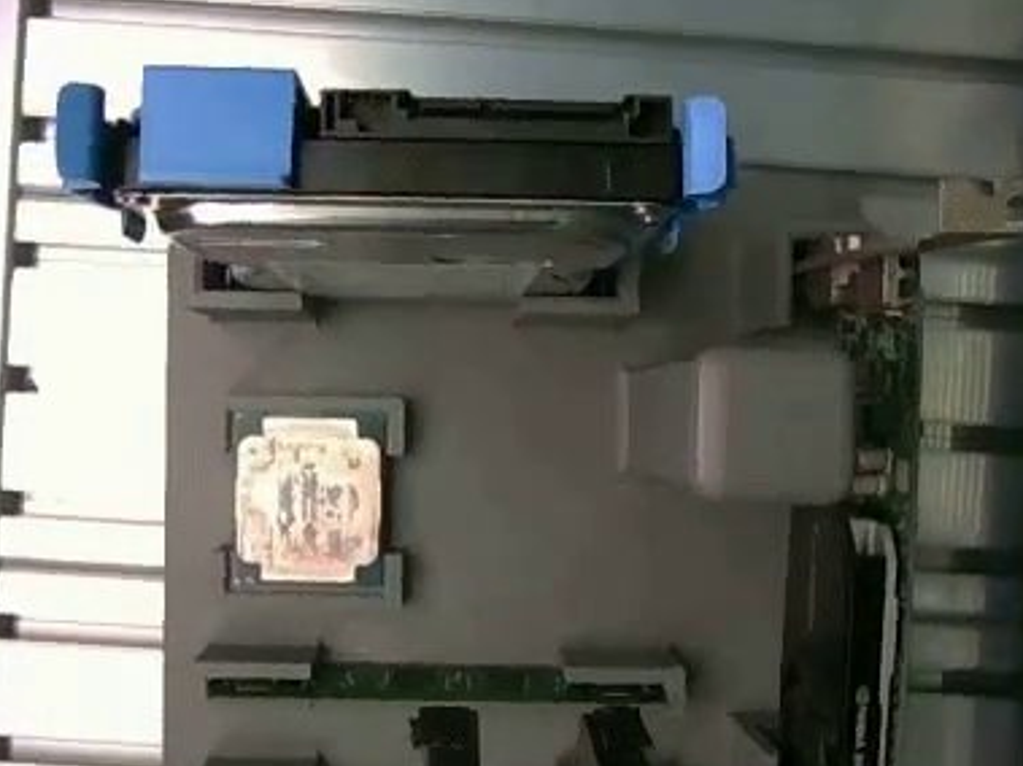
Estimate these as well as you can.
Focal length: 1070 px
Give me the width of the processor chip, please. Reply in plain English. I'd say 4.4 centimetres.
